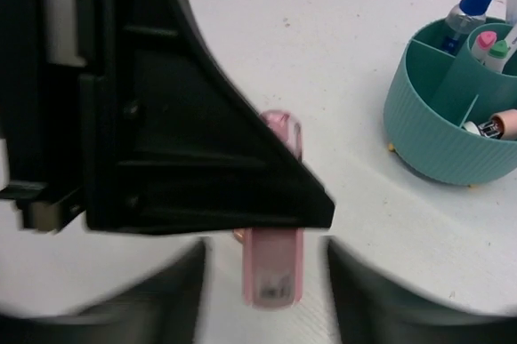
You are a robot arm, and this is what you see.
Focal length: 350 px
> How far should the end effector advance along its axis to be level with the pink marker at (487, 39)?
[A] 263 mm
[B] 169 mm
[B]
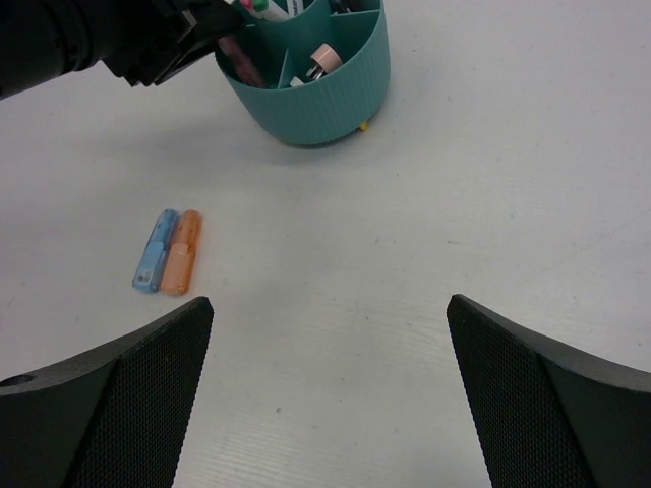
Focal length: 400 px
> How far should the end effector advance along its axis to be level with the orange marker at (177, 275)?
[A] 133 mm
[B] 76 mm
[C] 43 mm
[A]
